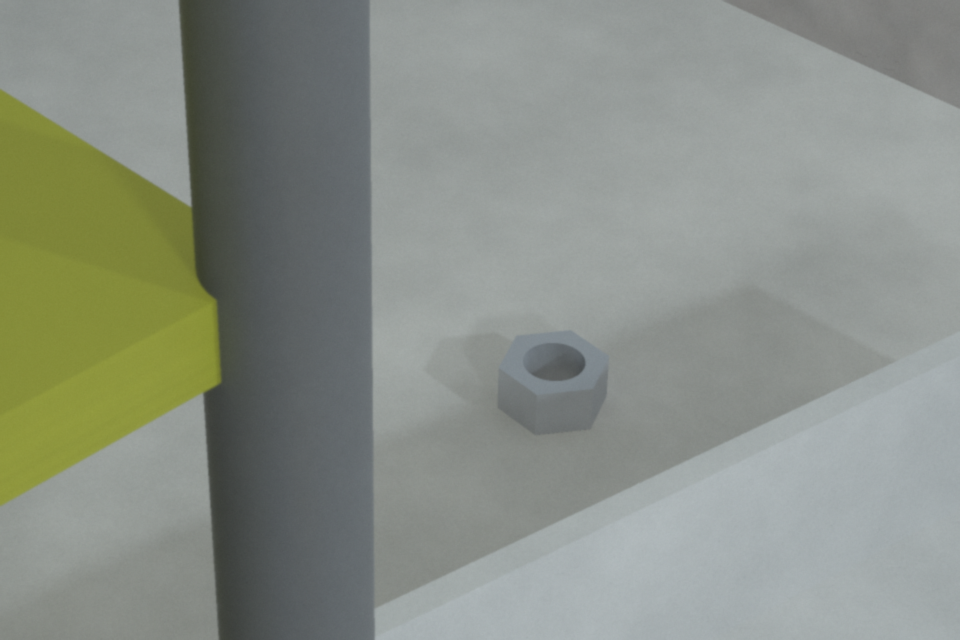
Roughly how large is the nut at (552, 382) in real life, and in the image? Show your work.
True size ≈ 2.8 cm
Endpoints: (498, 382), (607, 382)
Size in pixels = 607 - 498 = 109 px
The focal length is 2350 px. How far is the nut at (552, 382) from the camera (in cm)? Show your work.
Depth = focal length * true size / size in pixels = 2350 * 2.8 / 109 = 60.4 cm
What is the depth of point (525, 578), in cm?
48.9
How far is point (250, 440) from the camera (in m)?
0.295
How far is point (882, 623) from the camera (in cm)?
55.0
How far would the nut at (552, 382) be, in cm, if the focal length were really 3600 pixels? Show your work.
Depth = focal length * true size / size in pixels = 3600 * 2.8 / 109 = 92.5 cm
